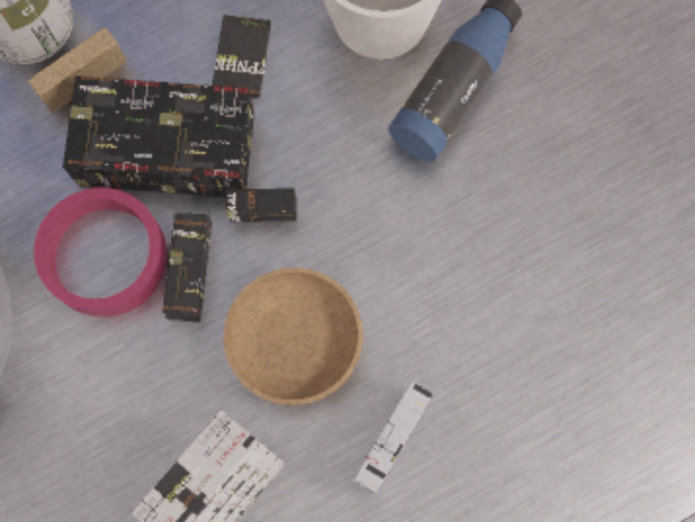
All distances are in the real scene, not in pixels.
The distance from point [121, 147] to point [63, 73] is 8.1 centimeters.
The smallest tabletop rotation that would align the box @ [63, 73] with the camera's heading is 55 deg.
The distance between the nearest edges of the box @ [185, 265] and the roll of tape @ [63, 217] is 0.6 centimeters.
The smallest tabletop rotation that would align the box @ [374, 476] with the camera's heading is 34 deg.
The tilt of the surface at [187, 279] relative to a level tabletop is 0 deg.
